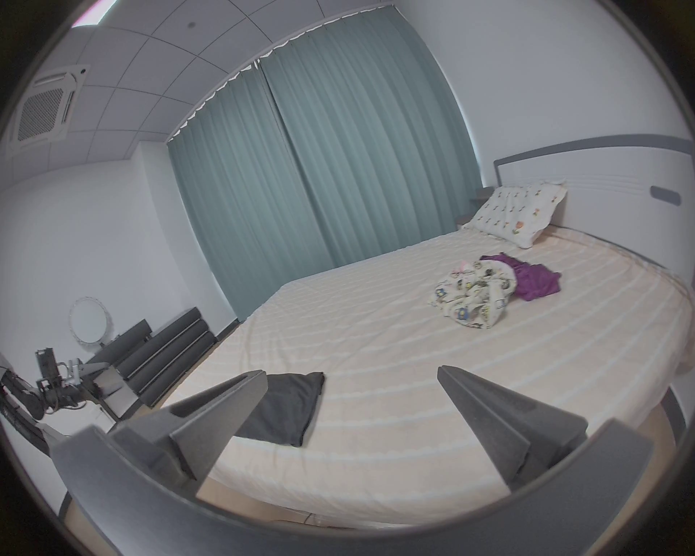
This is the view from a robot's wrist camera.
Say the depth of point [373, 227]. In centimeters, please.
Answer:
roughly 175 centimeters
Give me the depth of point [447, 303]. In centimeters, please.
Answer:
roughly 55 centimeters
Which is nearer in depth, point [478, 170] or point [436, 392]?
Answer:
point [436, 392]
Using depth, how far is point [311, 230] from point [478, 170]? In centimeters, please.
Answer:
roughly 174 centimeters
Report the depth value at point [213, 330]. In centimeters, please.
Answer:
roughly 205 centimeters
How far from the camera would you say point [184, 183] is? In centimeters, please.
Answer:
roughly 184 centimeters
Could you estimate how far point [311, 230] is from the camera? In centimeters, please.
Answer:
roughly 185 centimeters
